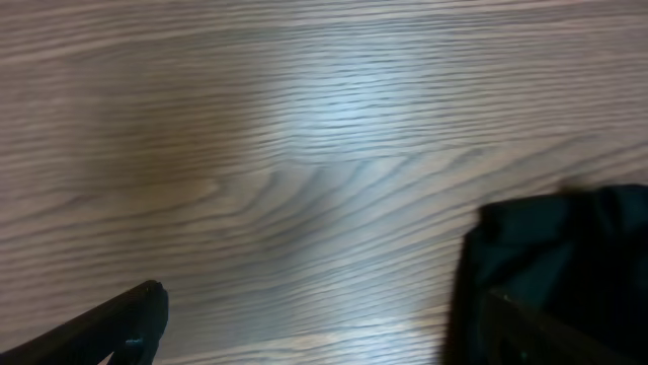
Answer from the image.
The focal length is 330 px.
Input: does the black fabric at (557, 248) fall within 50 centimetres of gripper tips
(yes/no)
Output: Yes
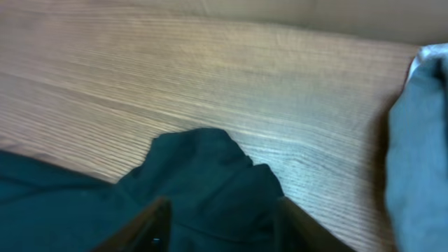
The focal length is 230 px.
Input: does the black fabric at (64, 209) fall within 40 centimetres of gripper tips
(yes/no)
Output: Yes
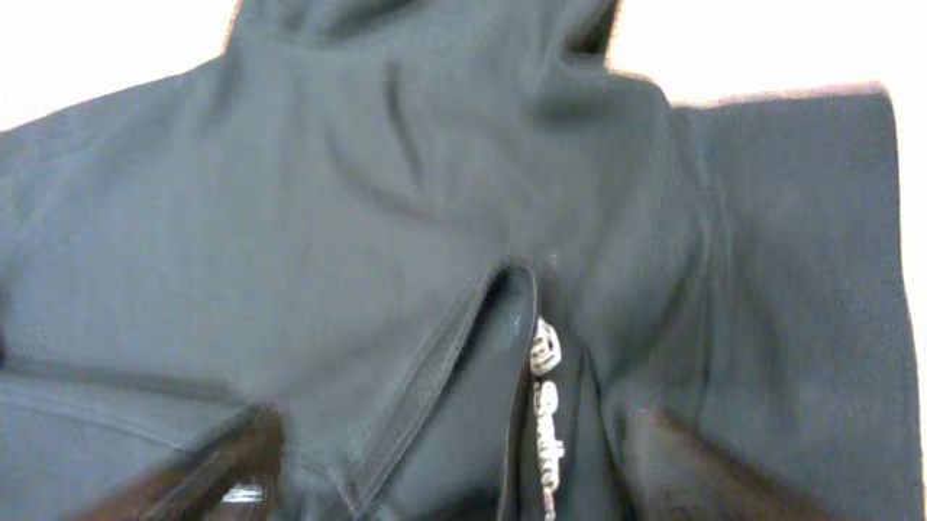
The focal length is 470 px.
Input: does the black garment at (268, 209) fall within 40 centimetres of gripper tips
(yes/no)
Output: Yes
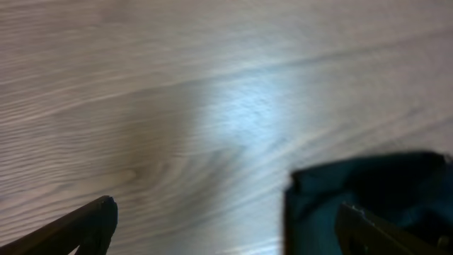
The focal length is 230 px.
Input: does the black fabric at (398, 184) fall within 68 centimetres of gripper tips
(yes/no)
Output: Yes
